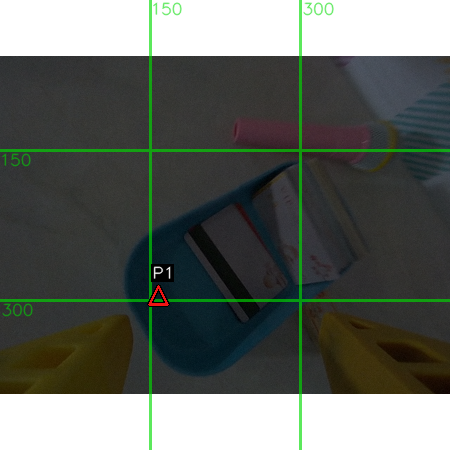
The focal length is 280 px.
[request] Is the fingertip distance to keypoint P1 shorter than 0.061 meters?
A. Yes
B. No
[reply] B.
